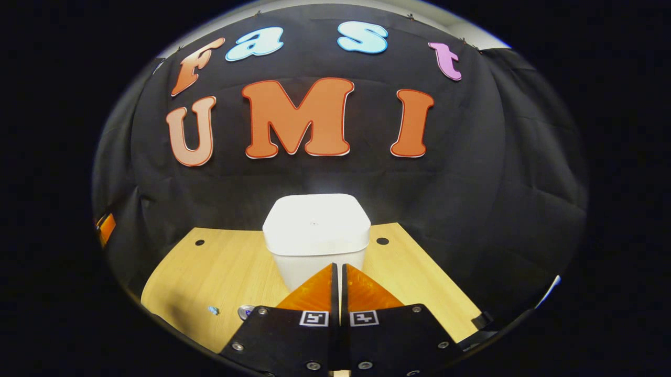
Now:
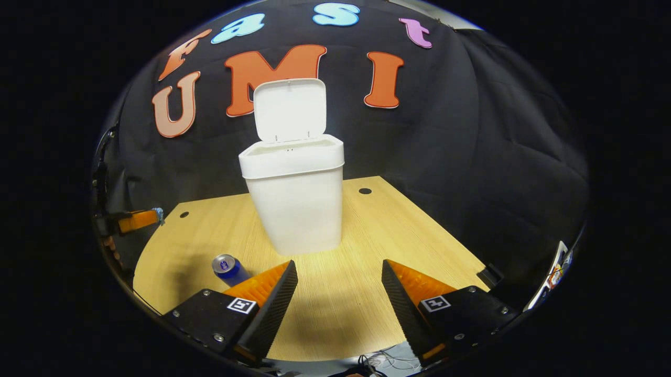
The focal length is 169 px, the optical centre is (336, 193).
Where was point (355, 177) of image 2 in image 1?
[373, 224]
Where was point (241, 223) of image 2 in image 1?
[259, 265]
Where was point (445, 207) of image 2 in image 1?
[459, 253]
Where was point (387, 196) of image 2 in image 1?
[403, 247]
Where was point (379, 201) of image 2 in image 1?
[395, 252]
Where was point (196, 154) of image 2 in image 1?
[214, 188]
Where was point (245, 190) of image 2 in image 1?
[262, 229]
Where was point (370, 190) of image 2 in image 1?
[387, 241]
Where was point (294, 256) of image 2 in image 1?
hidden
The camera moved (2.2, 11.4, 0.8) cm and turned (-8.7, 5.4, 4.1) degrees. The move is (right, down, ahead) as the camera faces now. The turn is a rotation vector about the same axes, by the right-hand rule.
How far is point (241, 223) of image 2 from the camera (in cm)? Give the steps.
Same point in image 1: (259, 265)
Lens distortion: too large to triangulate
Depth by eye ≈ 50.3 cm
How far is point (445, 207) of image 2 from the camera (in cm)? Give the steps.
Same point in image 1: (459, 253)
Lens distortion: too large to triangulate
Depth by eye ≈ 70.7 cm
